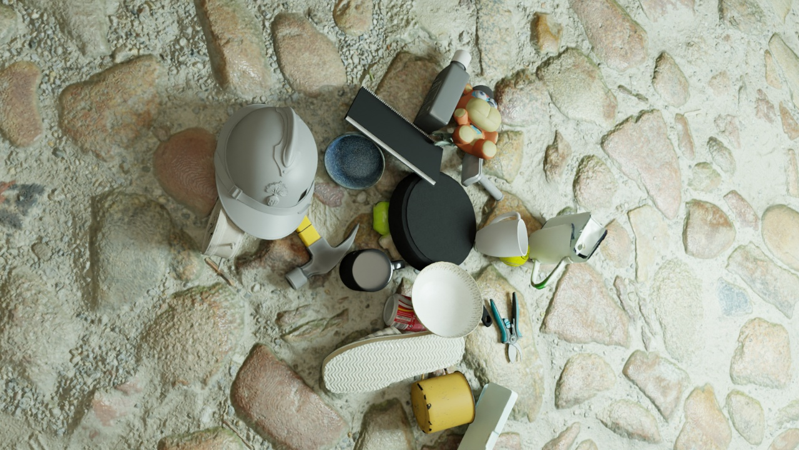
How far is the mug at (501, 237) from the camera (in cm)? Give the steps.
Endpoints: (475, 235), (528, 235)
True size ≈ 10.5 cm
Size in the image = 528 − 475 = 53 px
Focal length ≈ 570 px
Depth = focal length × true size / size in the image = 570 × 10.5 / 53 = 112.9 cm
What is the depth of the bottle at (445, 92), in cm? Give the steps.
Endpoints: (466, 50), (425, 132)
True size ≈ 18.4 cm
Size in the image = √((466 − 425)² + (132 − 50)²) = 92 px
Depth = focal length × true size / size in the image = 570 × 18.4 / 92 = 114.0 cm
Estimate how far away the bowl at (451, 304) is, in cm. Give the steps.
Endpoints: (446, 262), (446, 337)
True size ≈ 14.0 cm
Size in the image = 337 − 262 = 75 px
Depth = focal length × true size / size in the image = 570 × 14.0 / 75 = 106.4 cm
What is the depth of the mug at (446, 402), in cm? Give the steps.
Endpoints: (412, 410), (473, 394)
True size ≈ 11.9 cm
Size in the image = √((473 − 412)² + (410 − 394)²) = 63 px
Depth = focal length × true size / size in the image = 570 × 11.9 / 63 = 107.7 cm
